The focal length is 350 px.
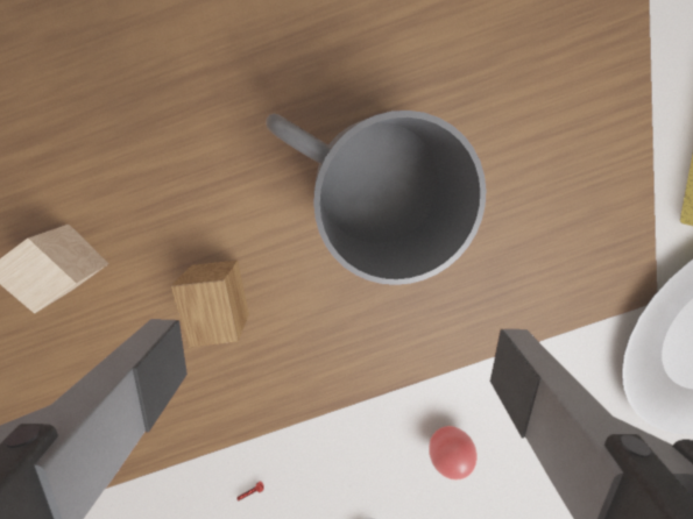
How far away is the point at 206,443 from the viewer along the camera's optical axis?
31.8 cm

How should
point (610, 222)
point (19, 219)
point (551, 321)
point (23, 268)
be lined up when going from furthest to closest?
1. point (551, 321)
2. point (610, 222)
3. point (19, 219)
4. point (23, 268)

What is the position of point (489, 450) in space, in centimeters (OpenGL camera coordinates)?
(14.4, -19.2, -34.6)

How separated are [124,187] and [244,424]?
0.711 feet

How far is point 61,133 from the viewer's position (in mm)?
226

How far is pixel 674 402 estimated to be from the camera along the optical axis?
32.8 centimetres

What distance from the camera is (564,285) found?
0.288m

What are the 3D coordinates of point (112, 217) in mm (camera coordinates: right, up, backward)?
(-162, 30, -246)

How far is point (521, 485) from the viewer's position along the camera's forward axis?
36.6cm

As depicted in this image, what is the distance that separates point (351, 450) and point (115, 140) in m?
0.319

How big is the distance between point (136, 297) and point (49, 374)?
0.101 metres

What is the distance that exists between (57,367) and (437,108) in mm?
348

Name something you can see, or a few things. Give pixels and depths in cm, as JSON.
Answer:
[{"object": "cube", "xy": [47, 267], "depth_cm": 21.9}, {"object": "ball", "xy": [452, 453], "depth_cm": 29.6}, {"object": "block", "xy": [211, 303], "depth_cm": 23.0}, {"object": "bolt", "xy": [253, 490], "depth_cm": 33.3}, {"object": "mug", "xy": [394, 193], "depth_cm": 24.9}]

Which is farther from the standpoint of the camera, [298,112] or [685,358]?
[685,358]

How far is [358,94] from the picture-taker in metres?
0.229

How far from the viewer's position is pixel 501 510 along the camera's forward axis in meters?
0.377

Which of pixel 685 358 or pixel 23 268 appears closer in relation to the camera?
pixel 23 268

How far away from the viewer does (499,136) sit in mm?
244
